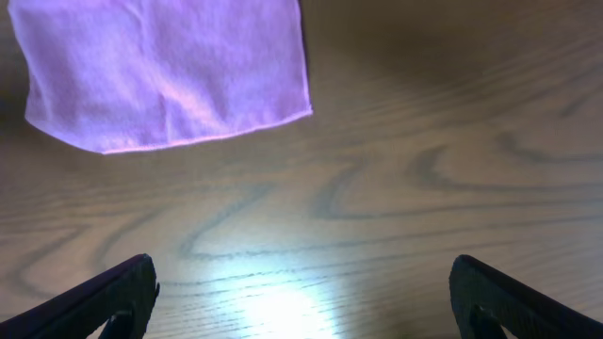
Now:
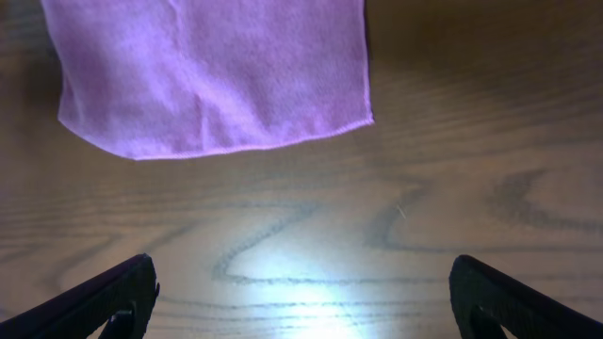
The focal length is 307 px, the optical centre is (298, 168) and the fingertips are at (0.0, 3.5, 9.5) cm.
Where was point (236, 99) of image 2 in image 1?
[195, 96]
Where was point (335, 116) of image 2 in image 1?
[281, 108]
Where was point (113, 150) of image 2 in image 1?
[82, 145]
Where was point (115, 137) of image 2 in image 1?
[84, 133]
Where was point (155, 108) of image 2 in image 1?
[122, 106]
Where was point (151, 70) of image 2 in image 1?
[117, 72]
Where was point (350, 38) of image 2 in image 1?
[291, 44]
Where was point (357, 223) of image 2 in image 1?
[304, 199]
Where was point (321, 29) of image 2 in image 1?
[267, 37]
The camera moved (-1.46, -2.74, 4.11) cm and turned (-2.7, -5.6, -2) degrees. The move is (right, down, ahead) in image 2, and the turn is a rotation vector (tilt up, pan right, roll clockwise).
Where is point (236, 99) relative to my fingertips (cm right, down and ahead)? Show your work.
In image 1: (195, 96)
Lens distortion: small
Corrected for the turn = (195, 96) rotated by (2.7, 5.6, 2) degrees = (229, 80)
Shift in y = 80 − 99 = -19 px
Pixels from centre = 80 − 168 = -88 px
Depth = (focal length × move down − pixels from centre × move ahead) / shift = (307 × (-2.74) − (-88) × 4.11) / (-19) = (-841.18 − (-361.68)) / (-19) = -479.5 / (-19) = 25.2 cm
Right of the camera = (x − centre x) × depth / focal length = (236 − 298) × 25.2 / 307 = -5.1 cm
Down from the camera = (y − centre y) × depth / focal length = (99 − 168) × 25.2 / 307 = -5.7 cm
Offset = (right, down, depth) − fingertips = (-5.1, -5.7, 25.2) − (0.0, 3.5, 9.5) = (-5.1, -9.2, 15.7) cm
Between the fingers? no
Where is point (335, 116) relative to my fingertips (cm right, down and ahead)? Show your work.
In image 1: (281, 108)
Lens distortion: small
Corrected for the turn = (281, 108) rotated by (2.7, 5.6, 2) degrees = (313, 93)
Shift in y = 93 − 116 = -23 px
Pixels from centre = 93 − 168 = -75 px
Depth = (focal length × move down − pixels from centre × move ahead) / shift = (307 × (-2.74) − (-75) × 4.11) / (-23) = (-841.18 − (-308.25)) / (-23) = -532.93 / (-23) = 23.2 cm
Right of the camera = (x − centre x) × depth / focal length = (335 − 298) × 23.2 / 307 = 2.8 cm
Down from the camera = (y − centre y) × depth / focal length = (116 − 168) × 23.2 / 307 = -3.9 cm
Offset = (right, down, depth) − fingertips = (2.8, -3.9, 23.2) − (0.0, 3.5, 9.5) = (2.8, -7.4, 13.7) cm
Between the fingers? no
